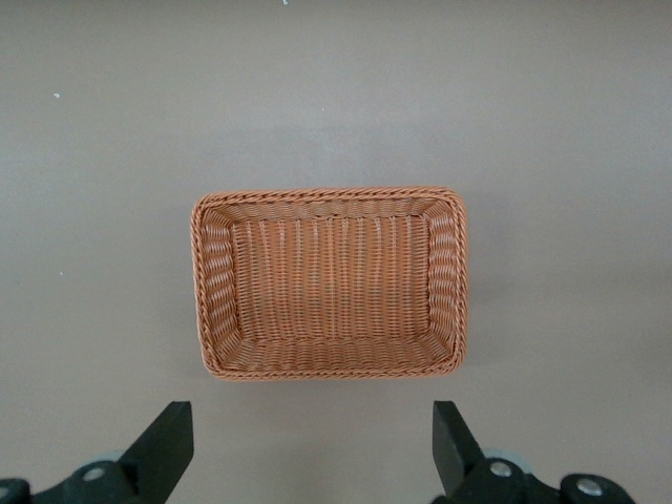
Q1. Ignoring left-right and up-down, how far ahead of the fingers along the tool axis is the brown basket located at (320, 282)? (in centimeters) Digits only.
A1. 40.9

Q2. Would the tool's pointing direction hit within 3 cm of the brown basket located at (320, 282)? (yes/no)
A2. Yes

